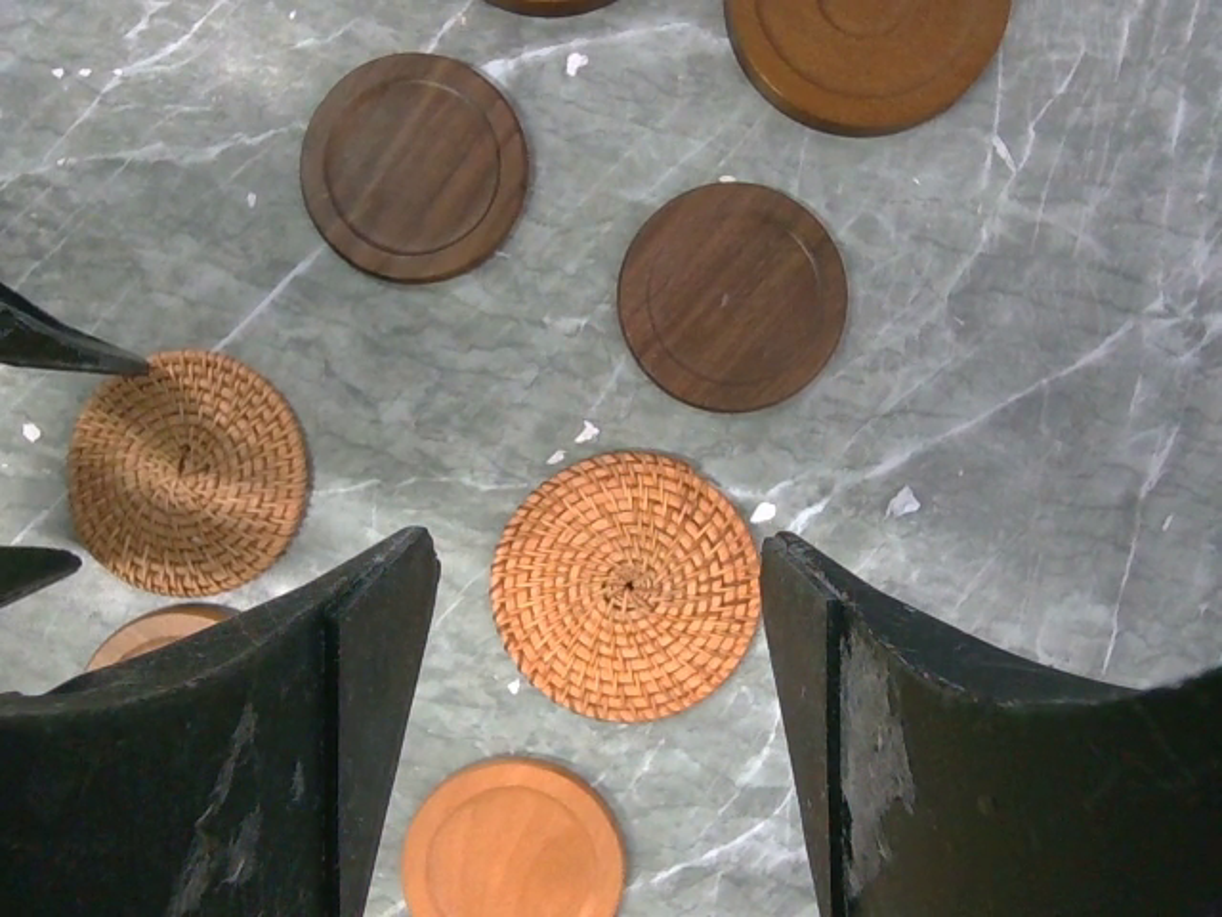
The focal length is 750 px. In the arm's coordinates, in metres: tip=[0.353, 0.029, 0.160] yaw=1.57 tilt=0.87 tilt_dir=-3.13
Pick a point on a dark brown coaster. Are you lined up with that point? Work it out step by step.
Dark brown coaster: pixel (413, 153)
Spot straight below the gripper: (625, 490)
Gap right in the picture ≈ -0.084 m
Gap up in the picture ≈ 0.132 m
Picture right, in the arm's axes = (cos(yaw), sin(yaw)) = (cos(1.57), sin(1.57)) = (0.001, 1.000)
Picture up, in the arm's axes = (-sin(yaw), cos(yaw)) = (-1.000, 0.001)
Move = gap right × picture right + gap up × picture up = -0.084 × (0.001, 1.000) + 0.132 × (-1.000, 0.001) = (-0.132, -0.084) m
Goal = tip + move = (0.353, 0.029) + (-0.132, -0.084) = (0.221, -0.055) m
Distance to move = √((-0.132)² + (-0.084)²) = 0.156 m
Lined up (within 0.02 m)? 0.156 ≥ 0.02, so no
